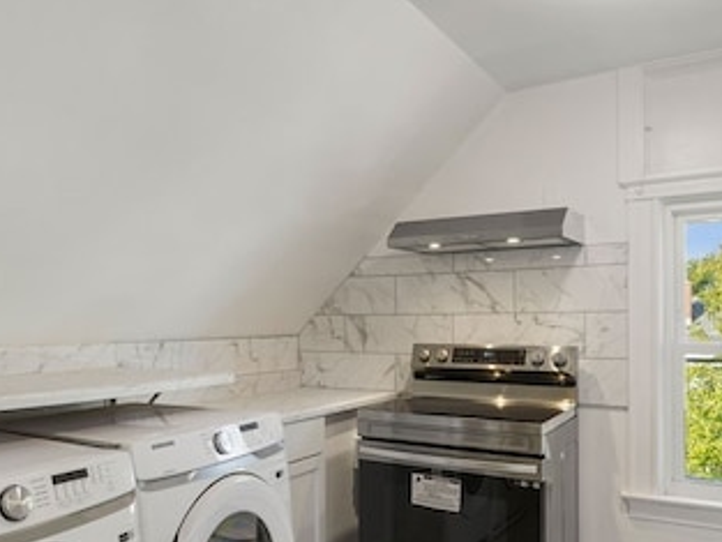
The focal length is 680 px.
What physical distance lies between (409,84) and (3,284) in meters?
1.65

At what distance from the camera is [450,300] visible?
10.9 feet

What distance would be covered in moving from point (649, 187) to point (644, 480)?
3.99 ft

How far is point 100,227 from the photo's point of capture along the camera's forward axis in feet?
6.90

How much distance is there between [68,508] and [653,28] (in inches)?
101

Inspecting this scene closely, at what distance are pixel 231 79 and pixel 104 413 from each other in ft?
3.67

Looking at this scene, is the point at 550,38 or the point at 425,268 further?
the point at 425,268

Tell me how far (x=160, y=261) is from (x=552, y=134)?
184cm

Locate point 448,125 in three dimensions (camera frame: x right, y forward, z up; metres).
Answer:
(0.37, 3.17, 0.64)

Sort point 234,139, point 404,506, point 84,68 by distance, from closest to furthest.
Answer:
point 84,68 < point 234,139 < point 404,506

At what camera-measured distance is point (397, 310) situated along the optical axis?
3444 millimetres

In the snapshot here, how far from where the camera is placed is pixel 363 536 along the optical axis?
8.89 ft

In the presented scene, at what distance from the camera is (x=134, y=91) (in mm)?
1842

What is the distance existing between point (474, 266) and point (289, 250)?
0.89 m

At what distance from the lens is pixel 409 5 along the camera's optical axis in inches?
94.1

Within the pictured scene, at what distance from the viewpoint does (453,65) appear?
9.33ft

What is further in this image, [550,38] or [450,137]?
[450,137]

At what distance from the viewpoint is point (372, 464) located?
2.71m

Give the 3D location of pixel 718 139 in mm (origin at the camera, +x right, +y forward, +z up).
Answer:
(1385, 2903, 505)

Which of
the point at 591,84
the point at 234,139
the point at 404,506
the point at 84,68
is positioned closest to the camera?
the point at 84,68

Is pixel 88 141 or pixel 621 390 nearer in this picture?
pixel 88 141

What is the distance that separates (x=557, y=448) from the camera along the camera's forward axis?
2636mm

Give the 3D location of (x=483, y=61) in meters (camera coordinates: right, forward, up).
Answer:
(0.48, 2.93, 0.85)
